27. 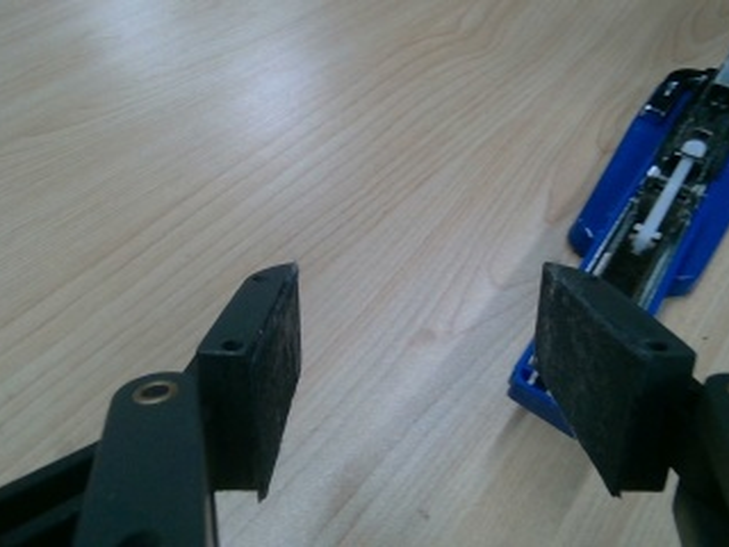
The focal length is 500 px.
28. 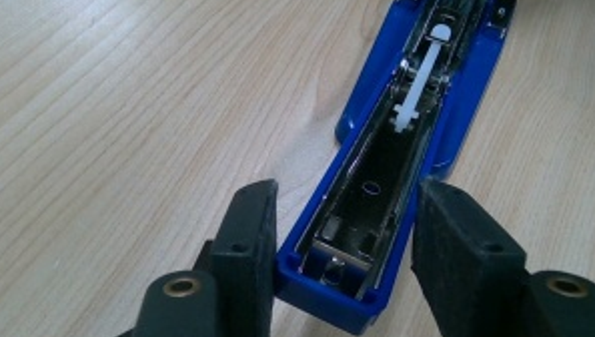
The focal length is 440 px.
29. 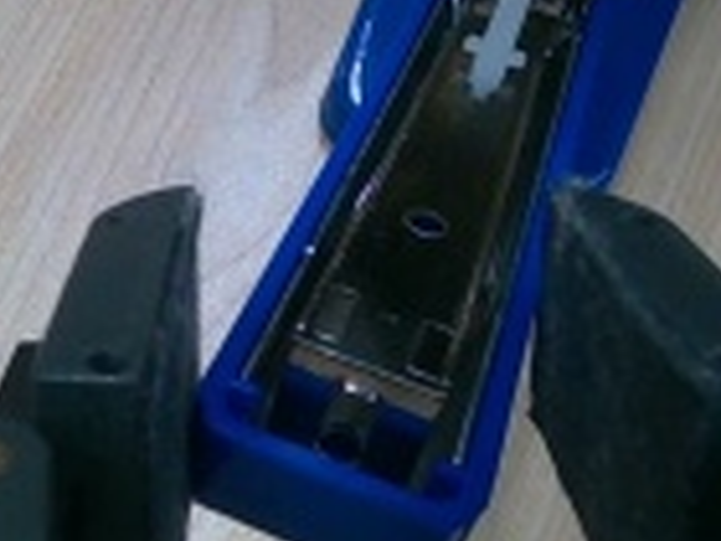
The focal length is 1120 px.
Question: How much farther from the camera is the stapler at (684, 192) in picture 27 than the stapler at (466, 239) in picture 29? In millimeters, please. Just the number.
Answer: 64

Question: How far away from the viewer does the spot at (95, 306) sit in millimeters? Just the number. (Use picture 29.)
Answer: 78

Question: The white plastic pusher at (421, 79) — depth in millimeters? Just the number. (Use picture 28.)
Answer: 162

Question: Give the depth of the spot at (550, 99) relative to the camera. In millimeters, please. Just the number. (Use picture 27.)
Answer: 260

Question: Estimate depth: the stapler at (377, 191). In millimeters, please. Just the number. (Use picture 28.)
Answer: 118

